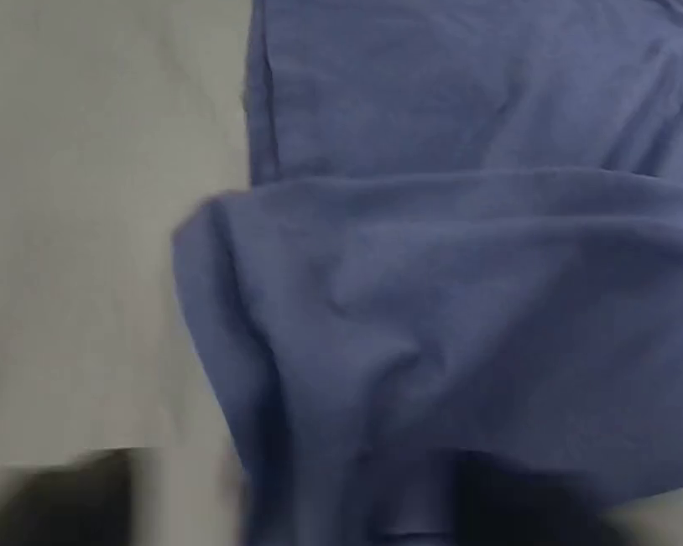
Q1. What's the range from the camera to point column 525, row 6 in centimetres? Just the number.
A1. 24.7

Q2. Point column 527, row 413 — depth in centimetres? Just the number.
A2. 16.1

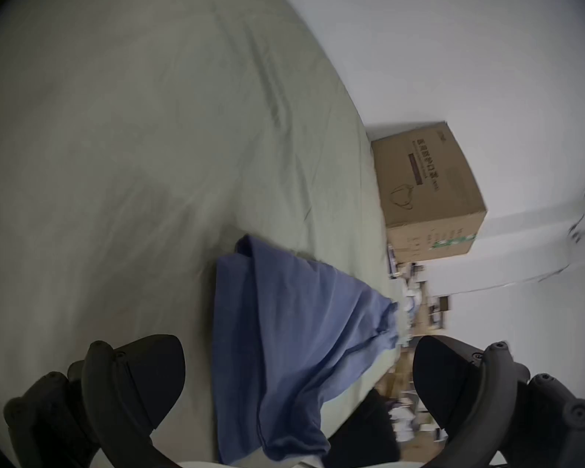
Q3. What's the range from the camera to point column 352, row 186 in centimetres? Just the number.
A3. 47.4

Q4. Point column 173, row 245 — depth in centimetres? Just the number.
A4. 10.6

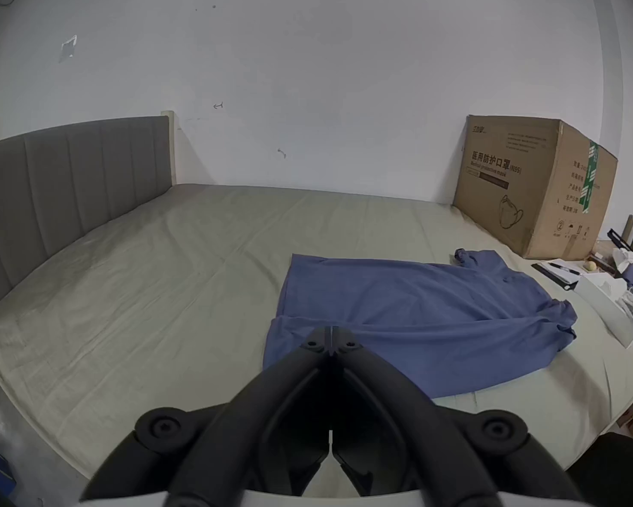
Q5. What's the range from the camera to point column 132, row 323 in centimetres? Just the number.
A5. 33.3

Q6. Point column 432, row 157 — depth in centimetres? Just the number.
A6. 106.7

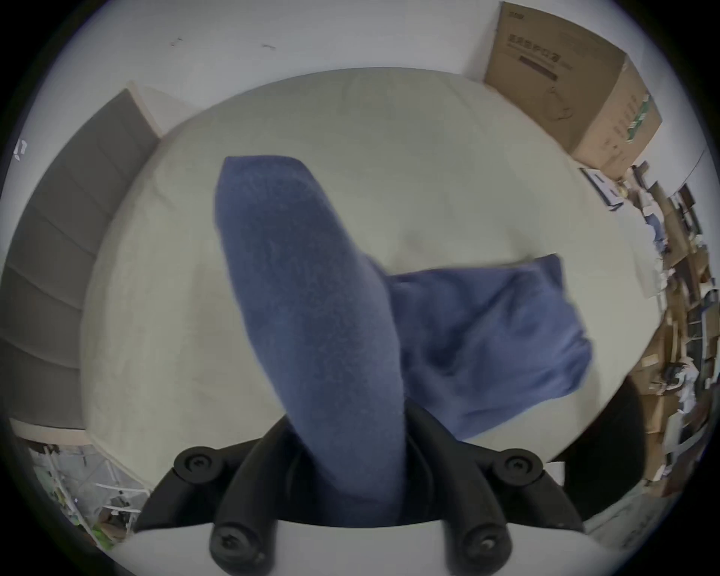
Q7. What's the range from the camera to point column 203, row 357 in centimetres? Just the number.
A7. 19.9

Q8. Point column 464, row 343 — depth in centimetres? Just the number.
A8. 17.2

